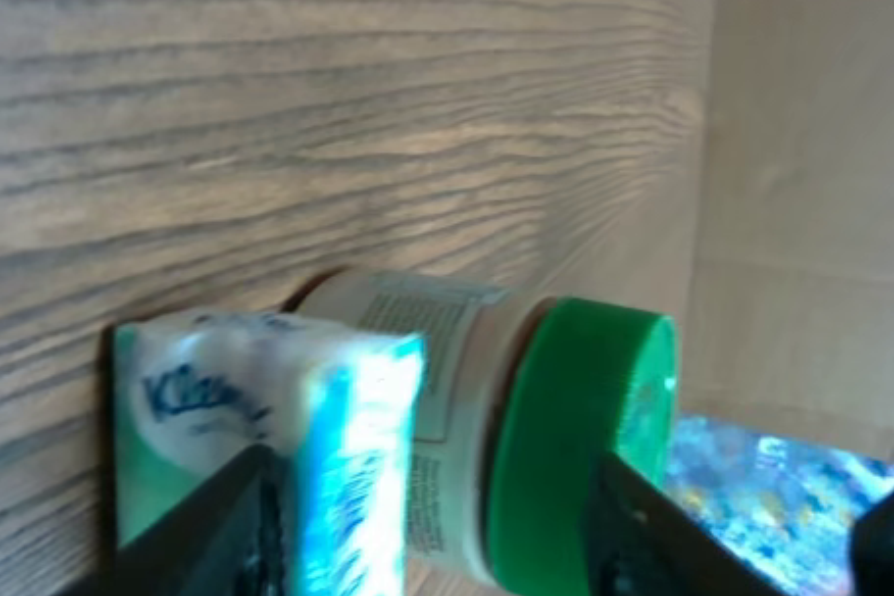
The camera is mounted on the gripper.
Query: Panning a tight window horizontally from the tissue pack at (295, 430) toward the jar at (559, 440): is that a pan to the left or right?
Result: right
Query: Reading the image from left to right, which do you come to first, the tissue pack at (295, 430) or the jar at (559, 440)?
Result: the tissue pack
